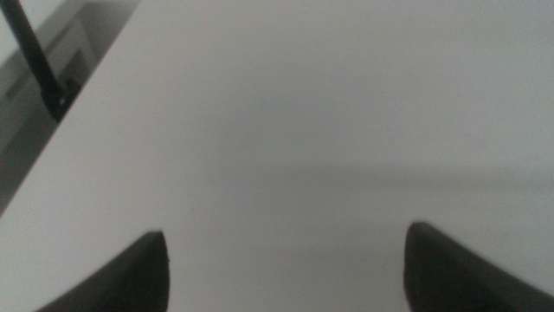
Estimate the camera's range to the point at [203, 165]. Roughly 29.7cm.
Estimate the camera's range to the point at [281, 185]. Roughly 28.0cm.
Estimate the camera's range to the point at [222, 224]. Roughly 25.6cm.
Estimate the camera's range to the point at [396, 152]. Roughly 30.2cm.
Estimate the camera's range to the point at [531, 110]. Roughly 33.6cm.
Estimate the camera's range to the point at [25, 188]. Roughly 28.3cm.
